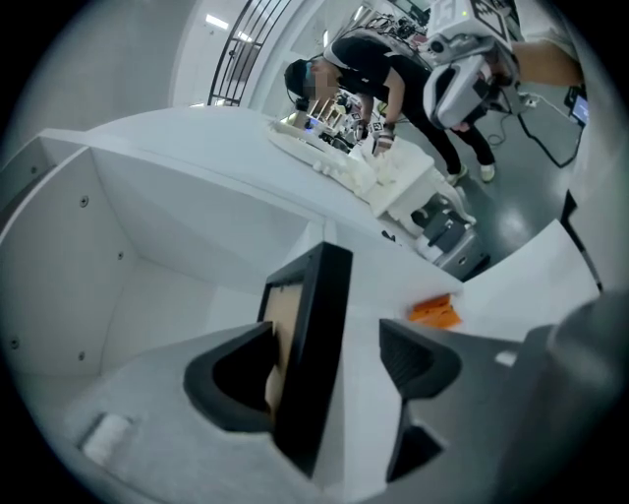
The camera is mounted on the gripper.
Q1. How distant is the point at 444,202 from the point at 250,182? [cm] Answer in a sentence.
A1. The actual distance between the point at 250,182 and the point at 444,202 is close to 159.4 centimeters.

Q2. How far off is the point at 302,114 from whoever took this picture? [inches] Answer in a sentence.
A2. The depth of the point at 302,114 is 175.8 inches.

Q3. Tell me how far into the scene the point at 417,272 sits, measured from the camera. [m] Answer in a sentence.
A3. Looking through the camera, the point at 417,272 is about 0.265 meters away.

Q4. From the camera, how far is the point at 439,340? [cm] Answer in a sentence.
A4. The depth of the point at 439,340 is 6.6 centimeters.

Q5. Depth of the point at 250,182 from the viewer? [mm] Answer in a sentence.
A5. From where the picture was taken, the point at 250,182 is about 128 millimeters away.

